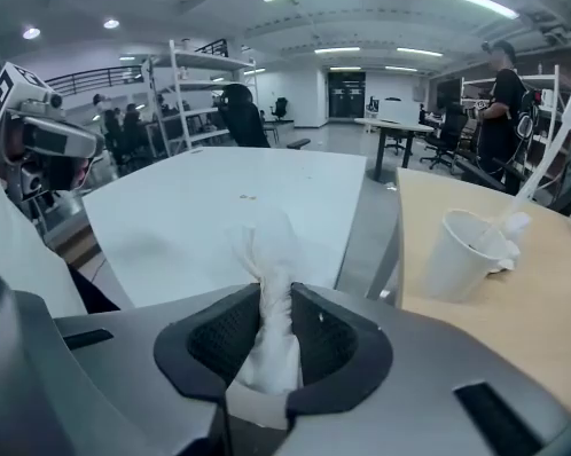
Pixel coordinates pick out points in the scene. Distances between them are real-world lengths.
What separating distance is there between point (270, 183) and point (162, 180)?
0.341 m

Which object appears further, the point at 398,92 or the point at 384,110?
the point at 398,92

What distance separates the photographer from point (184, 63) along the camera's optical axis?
1.631 meters

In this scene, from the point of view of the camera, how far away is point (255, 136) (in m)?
1.097

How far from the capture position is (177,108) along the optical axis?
1789 millimetres

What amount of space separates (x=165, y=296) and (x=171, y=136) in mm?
3072

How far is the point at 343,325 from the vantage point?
0.074m

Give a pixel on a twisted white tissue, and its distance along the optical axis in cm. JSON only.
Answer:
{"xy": [267, 305], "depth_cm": 11.4}

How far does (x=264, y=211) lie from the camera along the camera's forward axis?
0.894ft

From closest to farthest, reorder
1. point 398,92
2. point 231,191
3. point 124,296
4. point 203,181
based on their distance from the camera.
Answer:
point 124,296 < point 231,191 < point 203,181 < point 398,92

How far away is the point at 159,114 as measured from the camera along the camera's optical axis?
1859 mm

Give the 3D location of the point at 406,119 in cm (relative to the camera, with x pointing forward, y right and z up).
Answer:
(140.1, 129.4, 108.2)

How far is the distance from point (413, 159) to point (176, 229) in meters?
3.765

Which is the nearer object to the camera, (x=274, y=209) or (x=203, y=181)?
(x=274, y=209)

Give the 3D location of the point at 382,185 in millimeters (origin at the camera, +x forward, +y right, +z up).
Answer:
(1992, 1224, 511)

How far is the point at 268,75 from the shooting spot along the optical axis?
4.643 meters

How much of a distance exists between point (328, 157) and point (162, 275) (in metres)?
0.491

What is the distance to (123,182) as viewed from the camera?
1.462 ft
